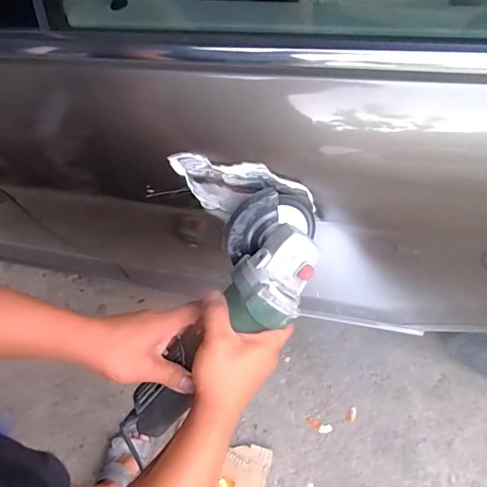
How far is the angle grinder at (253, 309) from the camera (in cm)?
44.2
